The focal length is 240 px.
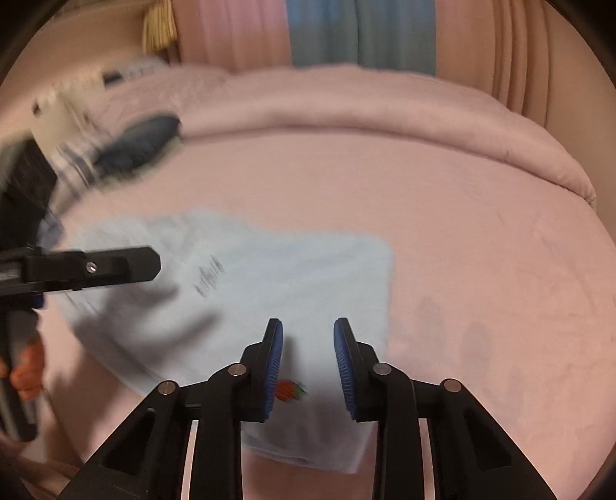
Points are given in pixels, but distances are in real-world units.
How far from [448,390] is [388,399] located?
0.077 feet

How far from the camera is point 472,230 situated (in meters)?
0.231

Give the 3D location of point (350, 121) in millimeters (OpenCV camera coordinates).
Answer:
(89, -286, 418)

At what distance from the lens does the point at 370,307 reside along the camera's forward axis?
0.170 metres

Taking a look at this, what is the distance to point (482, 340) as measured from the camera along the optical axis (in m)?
0.144

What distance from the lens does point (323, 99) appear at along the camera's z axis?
42.4 centimetres

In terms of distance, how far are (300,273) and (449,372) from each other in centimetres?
14.3

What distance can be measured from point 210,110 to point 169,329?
23.32 inches

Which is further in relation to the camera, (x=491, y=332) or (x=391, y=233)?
(x=391, y=233)

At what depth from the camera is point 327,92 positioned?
43.9 centimetres

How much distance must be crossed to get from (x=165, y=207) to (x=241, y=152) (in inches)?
7.79

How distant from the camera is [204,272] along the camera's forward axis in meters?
0.209

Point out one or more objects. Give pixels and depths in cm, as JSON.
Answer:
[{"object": "pink bed", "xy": [481, 250], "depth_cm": 20.9}, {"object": "duvet", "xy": [385, 112], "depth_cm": 39.0}, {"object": "pants", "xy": [269, 277], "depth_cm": 20.0}]

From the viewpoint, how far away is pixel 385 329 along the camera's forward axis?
0.519ft

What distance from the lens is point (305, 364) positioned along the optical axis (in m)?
0.147

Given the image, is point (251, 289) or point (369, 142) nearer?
point (251, 289)

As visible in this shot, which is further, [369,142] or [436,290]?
[369,142]

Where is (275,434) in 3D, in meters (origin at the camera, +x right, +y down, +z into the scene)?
(-0.019, 0.105, 0.115)
